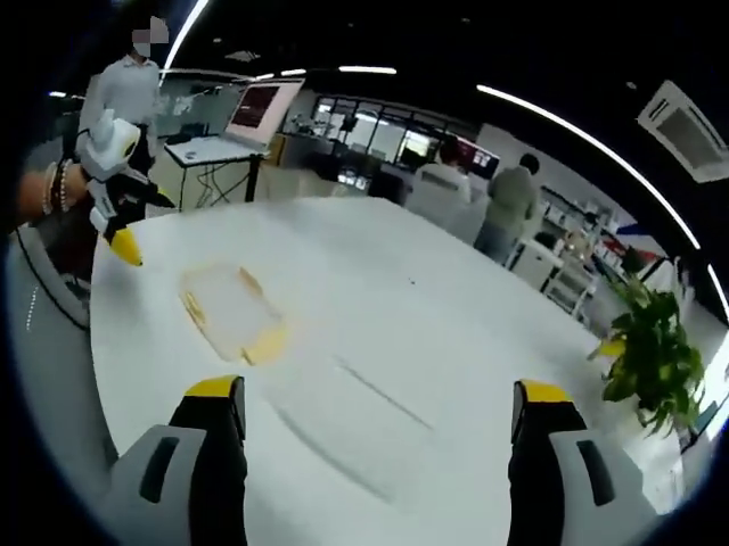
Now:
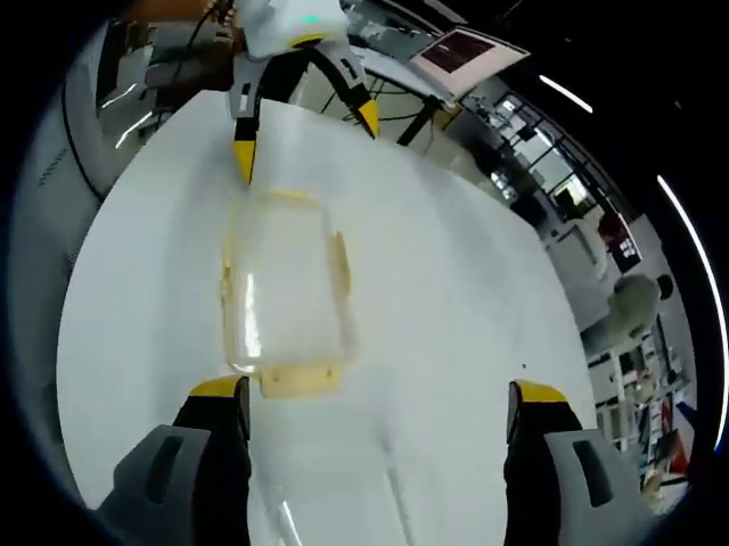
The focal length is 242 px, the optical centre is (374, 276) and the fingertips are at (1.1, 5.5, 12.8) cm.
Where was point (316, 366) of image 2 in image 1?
[266, 337]
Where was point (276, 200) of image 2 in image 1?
[192, 275]
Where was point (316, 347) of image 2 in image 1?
[261, 328]
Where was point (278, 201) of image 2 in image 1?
[194, 275]
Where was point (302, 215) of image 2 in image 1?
[213, 274]
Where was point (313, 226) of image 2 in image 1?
[225, 275]
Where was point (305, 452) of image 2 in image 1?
[283, 379]
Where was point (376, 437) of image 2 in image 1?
[325, 355]
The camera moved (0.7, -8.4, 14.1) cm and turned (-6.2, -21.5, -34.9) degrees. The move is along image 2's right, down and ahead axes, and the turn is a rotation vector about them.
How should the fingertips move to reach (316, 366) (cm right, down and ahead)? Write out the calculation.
Same point in image 1: (266, 337)
Lens distortion: too large to triangulate
Estimated depth ≈ 17.7 cm
Right of the camera ≈ -4.6 cm
Down from the camera ≈ 7.1 cm
From the fingertips = (right, down, depth) - fingertips = (-4.6, 7.1, 17.7) - (1.1, 5.5, 12.8) = (-5.7, 1.6, 4.9) cm
Would the fingertips close on that exact spot? no
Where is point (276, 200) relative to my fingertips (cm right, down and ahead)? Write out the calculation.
Same point in image 1: (192, 275)
Lens distortion: too large to triangulate
Estimated depth ≈ 23.6 cm
Right of the camera ≈ -10.5 cm
Down from the camera ≈ -8.2 cm
From the fingertips = (right, down, depth) - fingertips = (-10.5, -8.2, 23.6) - (1.1, 5.5, 12.8) = (-11.6, -13.7, 10.8) cm
Would the fingertips close on that exact spot? no
